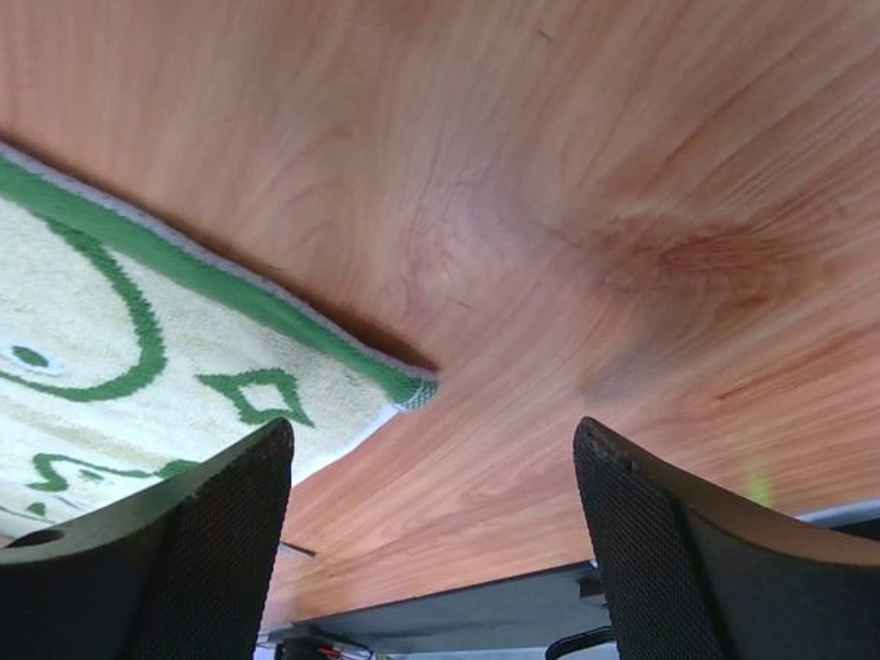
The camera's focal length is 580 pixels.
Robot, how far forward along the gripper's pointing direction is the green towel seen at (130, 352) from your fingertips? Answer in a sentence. The remaining forward travel before the fingers are even with the green towel is 0.029 m.
